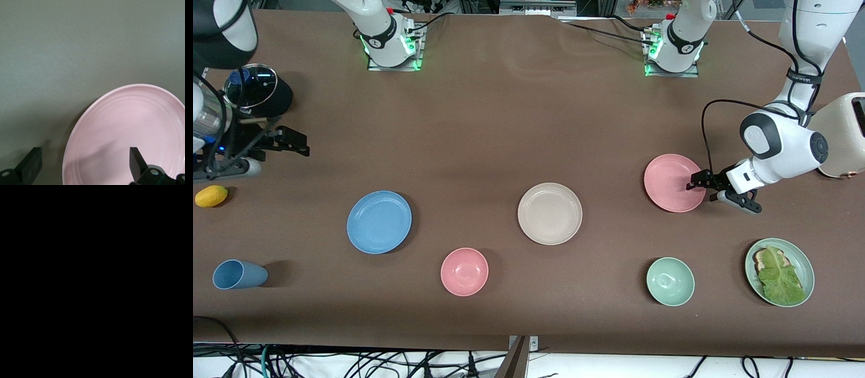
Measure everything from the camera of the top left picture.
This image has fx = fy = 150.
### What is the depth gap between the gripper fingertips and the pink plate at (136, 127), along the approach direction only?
5.4 cm

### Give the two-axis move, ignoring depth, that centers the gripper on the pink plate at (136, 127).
right 7.0 cm, up 0.9 cm

